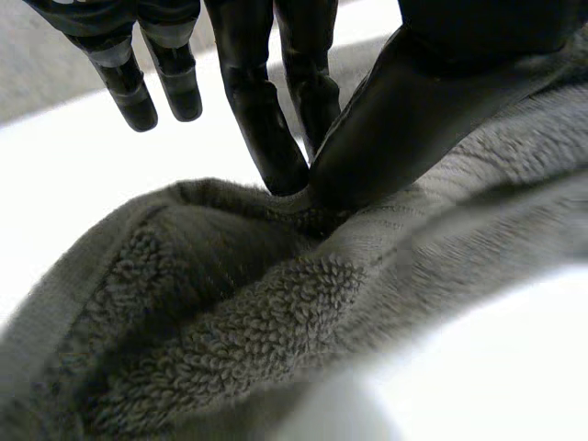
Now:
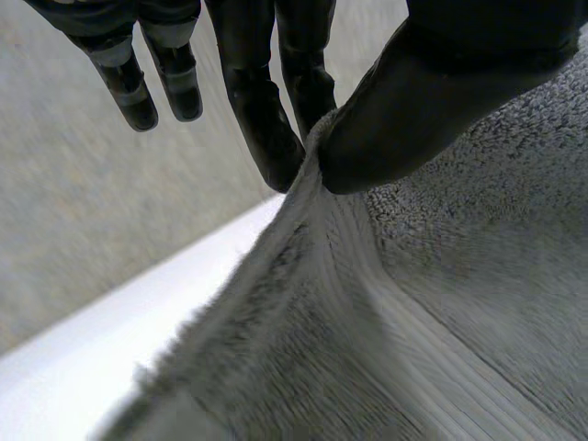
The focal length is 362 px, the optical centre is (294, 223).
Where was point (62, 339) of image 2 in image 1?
out of view
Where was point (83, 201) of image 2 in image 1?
out of view
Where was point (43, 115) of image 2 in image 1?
out of view
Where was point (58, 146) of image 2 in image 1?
out of view
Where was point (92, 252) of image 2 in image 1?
out of view
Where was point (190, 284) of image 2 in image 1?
[78, 127]
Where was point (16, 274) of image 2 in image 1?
out of view
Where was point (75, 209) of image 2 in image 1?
out of view
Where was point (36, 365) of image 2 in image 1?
out of view
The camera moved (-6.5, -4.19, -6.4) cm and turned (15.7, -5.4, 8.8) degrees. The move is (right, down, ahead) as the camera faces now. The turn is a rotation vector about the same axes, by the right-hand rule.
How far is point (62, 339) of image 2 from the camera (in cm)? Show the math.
Same point in image 1: out of view, so can't triangulate
Estimated depth ≈ 50.4 cm
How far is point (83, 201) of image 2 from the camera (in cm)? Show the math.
Same point in image 1: out of view, so can't triangulate
Estimated depth ≈ 56.5 cm
